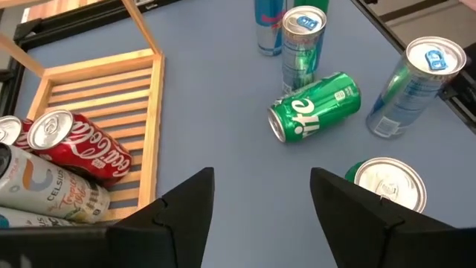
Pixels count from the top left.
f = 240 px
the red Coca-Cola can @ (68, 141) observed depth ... 10.8 inches
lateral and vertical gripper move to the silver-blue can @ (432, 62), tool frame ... 7.1 inches right and 1.7 inches up
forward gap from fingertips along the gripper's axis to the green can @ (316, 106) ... 8.5 inches
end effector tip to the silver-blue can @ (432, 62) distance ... 9.4 inches
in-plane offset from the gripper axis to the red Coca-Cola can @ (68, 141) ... 8.2 inches left and 1.7 inches down
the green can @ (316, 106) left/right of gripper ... right
